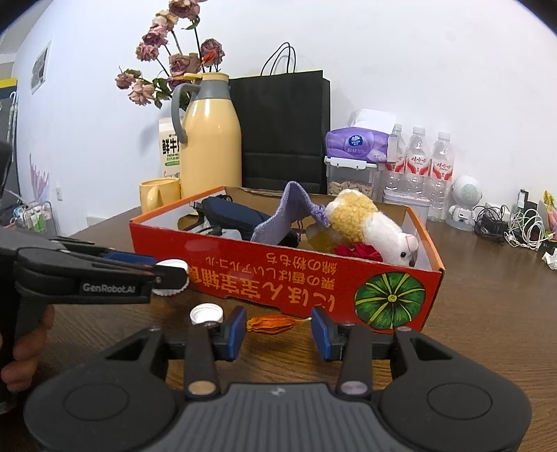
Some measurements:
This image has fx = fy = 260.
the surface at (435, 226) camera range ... 531 millimeters
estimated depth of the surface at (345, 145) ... 490 millimeters
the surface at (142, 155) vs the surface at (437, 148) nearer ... The surface at (437, 148)
